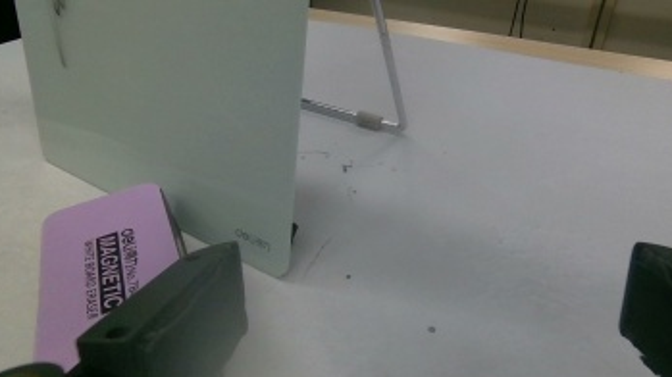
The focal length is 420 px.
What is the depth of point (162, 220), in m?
0.184
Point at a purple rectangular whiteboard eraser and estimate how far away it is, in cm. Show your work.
Pixel: (112, 245)
Opposite edges: (39, 313), (159, 190)
Apparent span = sqrt((159 - 39)^2 + (313 - 190)^2) = 172 px
Real span: about 7.1 cm
Distance = focal length * real span / apparent span = 420 * 7.1 / 172 = 17.3 cm
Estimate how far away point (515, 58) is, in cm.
38.8
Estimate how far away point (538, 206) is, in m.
0.231
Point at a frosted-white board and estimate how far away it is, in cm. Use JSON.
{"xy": [166, 75], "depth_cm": 19.2}
